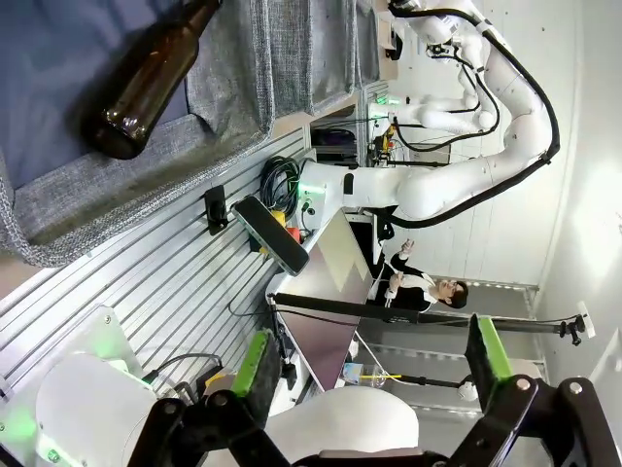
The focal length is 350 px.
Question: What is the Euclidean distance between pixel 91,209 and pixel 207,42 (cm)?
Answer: about 21.0 cm

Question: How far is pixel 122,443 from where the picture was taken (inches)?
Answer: about 11.3 in

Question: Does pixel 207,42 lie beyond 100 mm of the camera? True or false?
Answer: true

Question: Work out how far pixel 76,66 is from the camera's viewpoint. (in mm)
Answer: about 195 mm

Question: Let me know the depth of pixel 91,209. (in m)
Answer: about 0.230 m

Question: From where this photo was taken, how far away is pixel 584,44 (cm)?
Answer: about 214.0 cm

